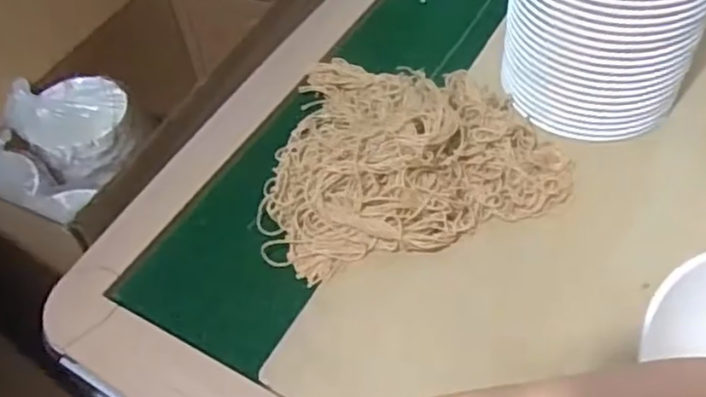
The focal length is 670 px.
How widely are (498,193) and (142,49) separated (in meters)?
0.96

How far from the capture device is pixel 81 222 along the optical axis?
0.66m

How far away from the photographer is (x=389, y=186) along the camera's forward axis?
520 mm

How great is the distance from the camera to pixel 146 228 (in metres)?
0.55

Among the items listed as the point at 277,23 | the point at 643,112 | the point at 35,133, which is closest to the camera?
the point at 643,112

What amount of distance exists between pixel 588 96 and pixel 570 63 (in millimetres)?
33

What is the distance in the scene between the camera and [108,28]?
1.21 m

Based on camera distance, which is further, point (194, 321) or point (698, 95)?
point (698, 95)

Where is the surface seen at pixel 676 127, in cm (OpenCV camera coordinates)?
(31.0, -6.8, 61.8)

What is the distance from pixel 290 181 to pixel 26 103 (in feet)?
2.40

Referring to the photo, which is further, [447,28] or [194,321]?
[447,28]

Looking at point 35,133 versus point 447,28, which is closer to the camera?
point 447,28

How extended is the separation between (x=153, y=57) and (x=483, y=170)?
96.6 cm

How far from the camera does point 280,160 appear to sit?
58.7 centimetres

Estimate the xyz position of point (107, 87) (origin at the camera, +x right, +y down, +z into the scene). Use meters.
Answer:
(-0.422, -0.192, 1.168)

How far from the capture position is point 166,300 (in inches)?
20.62

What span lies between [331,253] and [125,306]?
0.16 meters

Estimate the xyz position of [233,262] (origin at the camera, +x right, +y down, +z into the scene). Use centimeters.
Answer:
(-9.4, 5.0, 53.8)

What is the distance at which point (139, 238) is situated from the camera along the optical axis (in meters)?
0.55

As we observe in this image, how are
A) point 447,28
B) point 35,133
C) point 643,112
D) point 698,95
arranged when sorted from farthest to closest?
point 35,133, point 447,28, point 698,95, point 643,112

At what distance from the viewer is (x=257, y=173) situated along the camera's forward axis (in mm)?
582

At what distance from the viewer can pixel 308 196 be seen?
1.732 feet

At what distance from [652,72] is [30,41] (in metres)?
1.28
